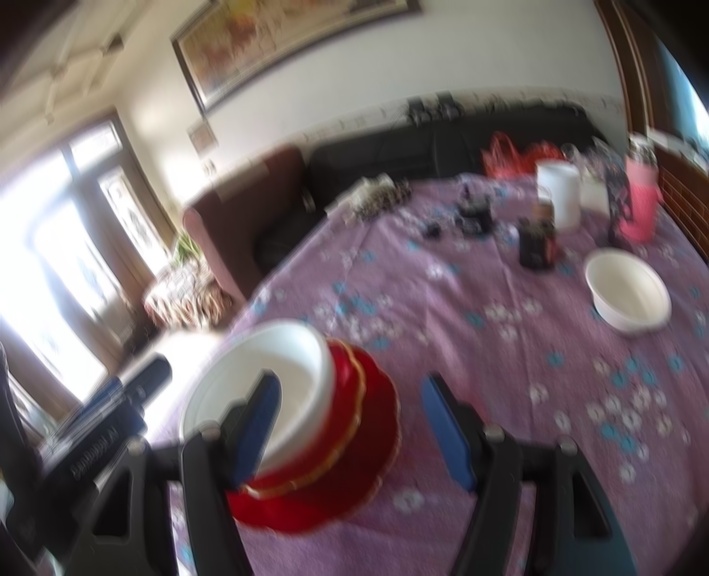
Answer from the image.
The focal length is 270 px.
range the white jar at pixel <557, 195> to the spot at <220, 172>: 258.2 cm.
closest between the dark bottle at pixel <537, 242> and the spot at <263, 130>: The dark bottle at pixel <537, 242>.
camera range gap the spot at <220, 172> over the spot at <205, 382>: 186.8 cm.
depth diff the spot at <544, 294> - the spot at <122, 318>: -192.3 cm.
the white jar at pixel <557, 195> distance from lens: 31.8 cm.
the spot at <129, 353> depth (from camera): 218.1 cm.
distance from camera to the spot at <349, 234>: 57.5 cm.
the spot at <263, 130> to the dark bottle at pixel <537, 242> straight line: 210.9 cm.
